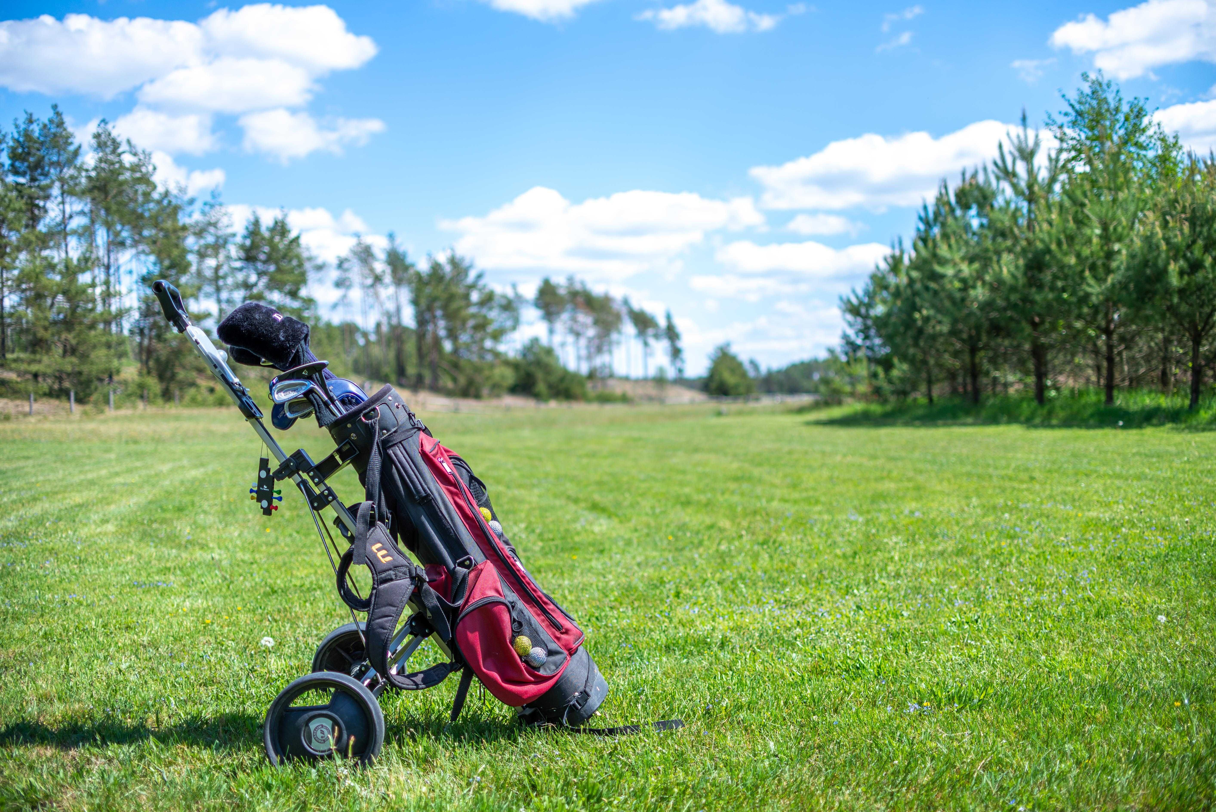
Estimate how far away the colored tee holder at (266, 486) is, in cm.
359.8
